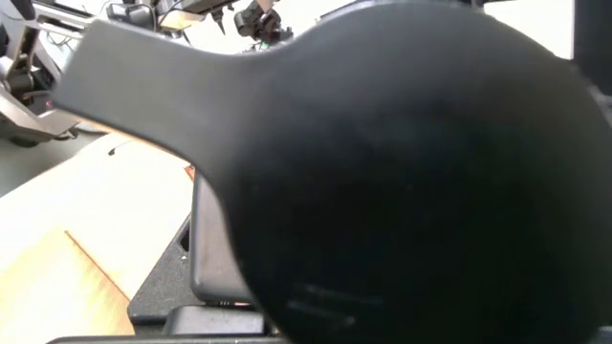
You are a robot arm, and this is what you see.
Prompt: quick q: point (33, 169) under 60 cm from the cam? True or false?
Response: False

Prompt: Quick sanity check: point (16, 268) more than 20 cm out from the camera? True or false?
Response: True

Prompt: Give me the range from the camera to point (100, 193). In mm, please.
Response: Looks like 550 mm.

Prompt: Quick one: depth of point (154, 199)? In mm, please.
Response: The depth is 564 mm.

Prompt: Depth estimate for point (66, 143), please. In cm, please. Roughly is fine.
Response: Roughly 153 cm.

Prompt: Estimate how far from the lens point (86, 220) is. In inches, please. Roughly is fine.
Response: I'd say 22 in.

